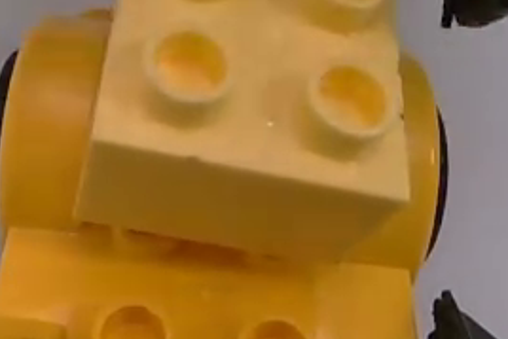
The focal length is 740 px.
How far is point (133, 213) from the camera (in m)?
0.082
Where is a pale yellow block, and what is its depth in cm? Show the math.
Location: (241, 88)
Edge pixels: (107, 52), (405, 109)
Span in pixels = √((405 - 107)² + (109 - 52)²) = 303 px
Physical span ≈ 3.2 cm
Distance from the camera = focal length · physical span / span in pixels = 740 · 3.2 / 303 = 7.8 cm
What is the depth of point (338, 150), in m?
0.075
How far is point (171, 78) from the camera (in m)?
0.078
